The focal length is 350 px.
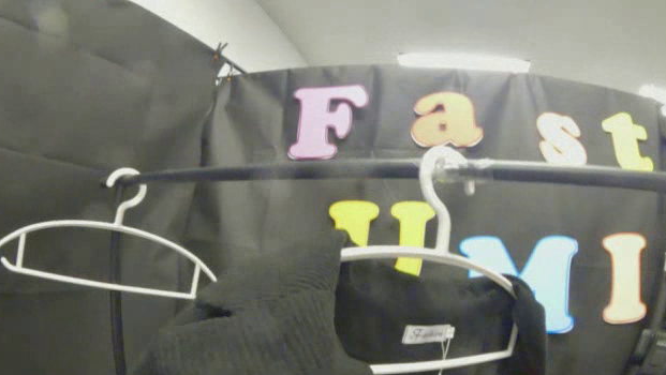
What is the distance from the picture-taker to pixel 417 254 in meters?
0.259

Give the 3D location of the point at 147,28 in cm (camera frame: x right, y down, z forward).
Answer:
(-71.5, -76.8, 110.4)

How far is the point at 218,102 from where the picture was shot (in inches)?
55.70

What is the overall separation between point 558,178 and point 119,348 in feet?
2.183

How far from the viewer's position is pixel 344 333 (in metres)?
0.254

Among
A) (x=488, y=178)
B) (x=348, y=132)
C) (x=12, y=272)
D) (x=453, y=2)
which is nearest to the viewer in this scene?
(x=488, y=178)

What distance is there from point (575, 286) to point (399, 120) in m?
0.836

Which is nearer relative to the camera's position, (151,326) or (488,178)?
(488,178)

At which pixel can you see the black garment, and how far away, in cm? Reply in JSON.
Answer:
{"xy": [264, 362], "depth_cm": 9.6}

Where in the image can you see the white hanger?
(457, 260)

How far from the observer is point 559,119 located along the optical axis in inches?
36.83

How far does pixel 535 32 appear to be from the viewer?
86.52 inches

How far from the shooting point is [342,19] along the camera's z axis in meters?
2.670

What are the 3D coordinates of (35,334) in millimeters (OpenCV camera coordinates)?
(-792, 423, 572)

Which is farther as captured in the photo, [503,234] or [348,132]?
[348,132]

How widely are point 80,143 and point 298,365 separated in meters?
1.032

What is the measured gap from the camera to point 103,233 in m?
0.850

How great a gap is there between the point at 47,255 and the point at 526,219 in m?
1.339

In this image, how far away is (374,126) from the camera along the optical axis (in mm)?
1207
